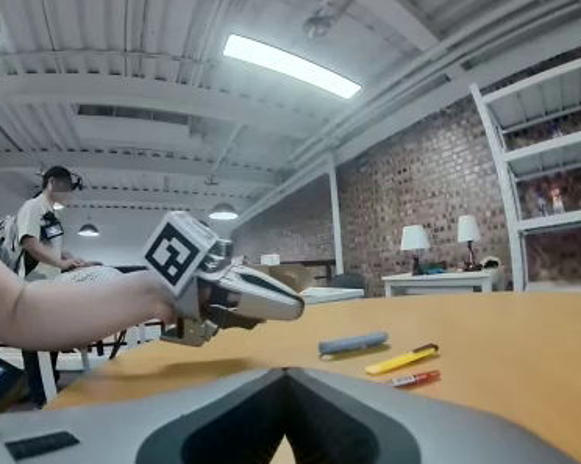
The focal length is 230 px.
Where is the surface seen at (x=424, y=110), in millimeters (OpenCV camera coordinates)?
(1420, -1320, 2188)

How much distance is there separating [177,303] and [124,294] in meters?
0.080

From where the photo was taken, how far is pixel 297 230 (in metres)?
4.209

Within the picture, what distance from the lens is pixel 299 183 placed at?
4161mm

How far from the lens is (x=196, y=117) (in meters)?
2.818

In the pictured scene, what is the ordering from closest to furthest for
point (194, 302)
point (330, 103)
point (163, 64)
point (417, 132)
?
point (194, 302)
point (163, 64)
point (417, 132)
point (330, 103)

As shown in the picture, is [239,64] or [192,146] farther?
[192,146]

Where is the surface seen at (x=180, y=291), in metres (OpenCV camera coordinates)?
(-0.116, 0.062, 0.230)

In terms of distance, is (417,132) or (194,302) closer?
(194,302)

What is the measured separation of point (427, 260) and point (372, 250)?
720mm

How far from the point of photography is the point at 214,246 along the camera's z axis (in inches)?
11.42

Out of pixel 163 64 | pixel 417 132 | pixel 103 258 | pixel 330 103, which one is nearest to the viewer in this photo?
pixel 163 64

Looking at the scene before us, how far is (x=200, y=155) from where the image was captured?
382.4 cm

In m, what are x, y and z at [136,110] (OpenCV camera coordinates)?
(-1.863, -1.502, 2.421)

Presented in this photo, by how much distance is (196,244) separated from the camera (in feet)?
0.764

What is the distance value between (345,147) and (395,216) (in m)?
1.276

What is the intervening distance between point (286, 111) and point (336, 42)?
1105 millimetres

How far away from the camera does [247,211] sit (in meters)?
5.087

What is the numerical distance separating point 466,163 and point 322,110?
6.187 feet

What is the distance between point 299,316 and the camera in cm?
26.9

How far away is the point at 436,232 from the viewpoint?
212.6 cm

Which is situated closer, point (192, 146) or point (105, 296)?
point (105, 296)

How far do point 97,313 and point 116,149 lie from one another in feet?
13.747
